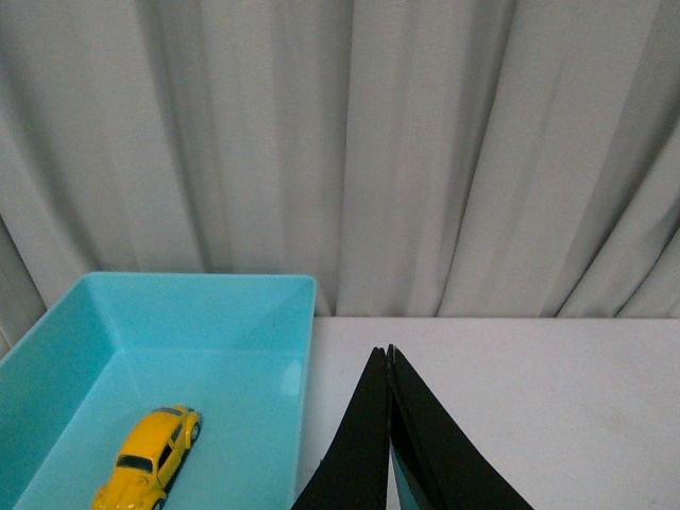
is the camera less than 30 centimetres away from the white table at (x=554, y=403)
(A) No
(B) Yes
(A) No
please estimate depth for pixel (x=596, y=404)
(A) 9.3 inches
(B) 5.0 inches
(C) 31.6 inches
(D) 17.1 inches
(D) 17.1 inches
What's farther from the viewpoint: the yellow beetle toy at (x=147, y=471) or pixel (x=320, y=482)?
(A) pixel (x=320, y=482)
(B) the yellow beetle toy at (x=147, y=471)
(B) the yellow beetle toy at (x=147, y=471)
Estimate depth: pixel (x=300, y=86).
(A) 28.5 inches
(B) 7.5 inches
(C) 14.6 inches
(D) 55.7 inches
(C) 14.6 inches
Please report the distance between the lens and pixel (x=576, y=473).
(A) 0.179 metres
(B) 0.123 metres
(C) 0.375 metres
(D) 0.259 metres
(C) 0.375 metres
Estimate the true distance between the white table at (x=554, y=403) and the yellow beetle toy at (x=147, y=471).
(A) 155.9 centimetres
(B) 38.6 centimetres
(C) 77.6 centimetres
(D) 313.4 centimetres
(B) 38.6 centimetres
